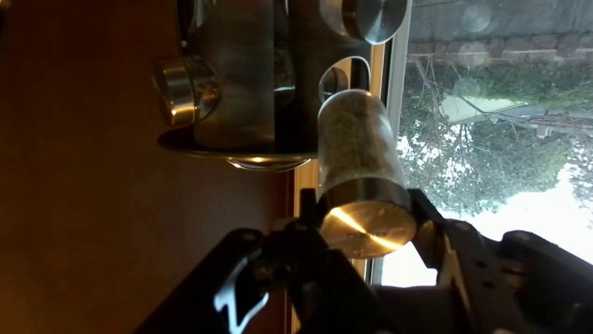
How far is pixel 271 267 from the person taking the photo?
117 mm

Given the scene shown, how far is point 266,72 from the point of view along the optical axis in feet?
0.72

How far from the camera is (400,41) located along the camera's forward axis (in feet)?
1.56

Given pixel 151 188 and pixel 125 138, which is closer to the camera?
pixel 125 138

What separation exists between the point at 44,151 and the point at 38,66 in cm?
8.8

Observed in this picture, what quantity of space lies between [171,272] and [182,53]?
0.37m

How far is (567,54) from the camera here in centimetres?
112.3

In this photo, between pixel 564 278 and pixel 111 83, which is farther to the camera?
pixel 111 83

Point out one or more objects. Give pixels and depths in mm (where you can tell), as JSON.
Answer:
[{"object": "silver stand", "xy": [236, 93], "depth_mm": 219}, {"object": "glass jar", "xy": [359, 139]}]

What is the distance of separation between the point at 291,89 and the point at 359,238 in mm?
139

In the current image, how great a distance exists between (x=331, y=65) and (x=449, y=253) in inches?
6.51

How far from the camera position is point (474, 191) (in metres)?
1.45

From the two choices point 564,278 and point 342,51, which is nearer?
point 564,278

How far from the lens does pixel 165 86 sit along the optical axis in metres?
0.21

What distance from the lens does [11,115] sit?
0.34 m

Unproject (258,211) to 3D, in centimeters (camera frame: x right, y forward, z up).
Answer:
(-6.9, 58.0, -7.4)

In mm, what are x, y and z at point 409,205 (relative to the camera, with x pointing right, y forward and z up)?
(46, 143, -16)

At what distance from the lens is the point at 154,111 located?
1.399ft
